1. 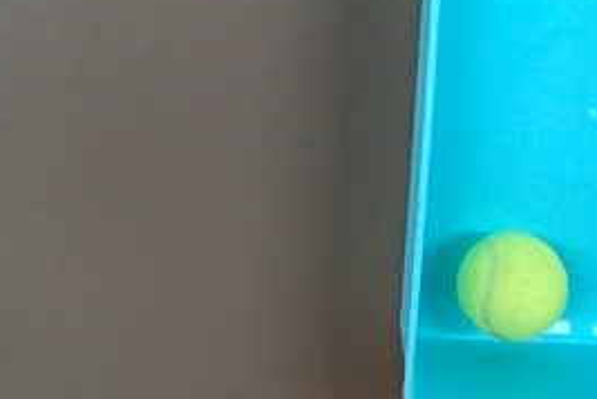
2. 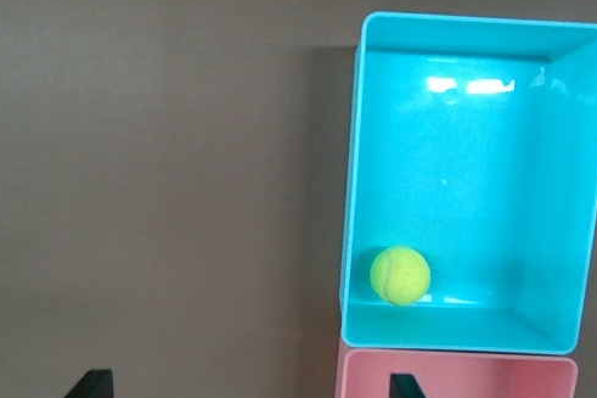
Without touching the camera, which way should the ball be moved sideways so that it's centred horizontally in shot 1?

Left.

